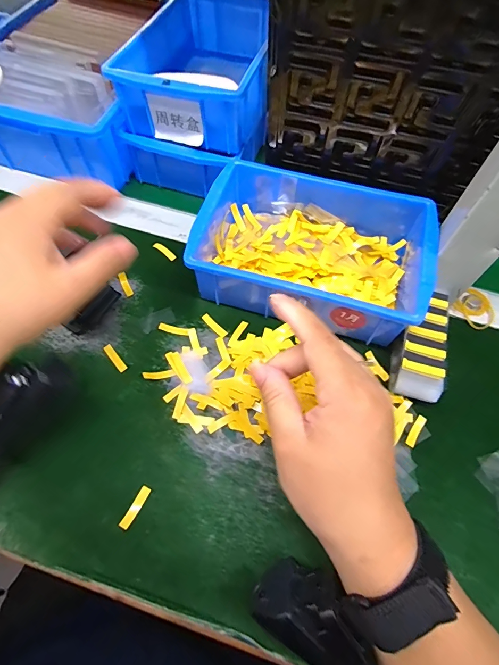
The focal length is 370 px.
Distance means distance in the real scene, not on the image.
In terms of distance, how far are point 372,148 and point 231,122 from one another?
0.13 m

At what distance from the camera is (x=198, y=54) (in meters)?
0.46

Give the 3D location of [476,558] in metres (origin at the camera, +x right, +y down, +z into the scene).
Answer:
(0.160, 0.158, 0.263)

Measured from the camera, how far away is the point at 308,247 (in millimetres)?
363

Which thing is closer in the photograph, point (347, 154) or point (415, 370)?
point (415, 370)

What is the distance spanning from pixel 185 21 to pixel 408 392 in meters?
0.47

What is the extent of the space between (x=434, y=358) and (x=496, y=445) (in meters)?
0.09

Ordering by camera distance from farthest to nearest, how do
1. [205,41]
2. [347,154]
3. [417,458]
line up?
1. [205,41]
2. [347,154]
3. [417,458]

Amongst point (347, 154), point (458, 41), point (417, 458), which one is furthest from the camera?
point (347, 154)

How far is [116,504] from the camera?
270mm

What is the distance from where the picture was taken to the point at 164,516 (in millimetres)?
268

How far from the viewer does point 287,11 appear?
241mm

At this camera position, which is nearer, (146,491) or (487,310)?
(146,491)

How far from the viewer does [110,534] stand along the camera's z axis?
260 mm

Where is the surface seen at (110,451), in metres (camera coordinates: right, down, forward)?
(-0.107, 0.092, 0.288)

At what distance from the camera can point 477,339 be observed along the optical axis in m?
0.35

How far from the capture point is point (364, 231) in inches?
15.08

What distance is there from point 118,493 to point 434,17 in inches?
14.78

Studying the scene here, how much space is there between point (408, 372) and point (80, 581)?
0.903 ft

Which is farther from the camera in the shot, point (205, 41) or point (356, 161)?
point (205, 41)

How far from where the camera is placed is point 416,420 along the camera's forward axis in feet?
1.01

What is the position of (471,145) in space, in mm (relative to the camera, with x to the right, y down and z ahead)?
(178, -150, 301)

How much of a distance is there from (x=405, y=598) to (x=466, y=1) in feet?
1.04
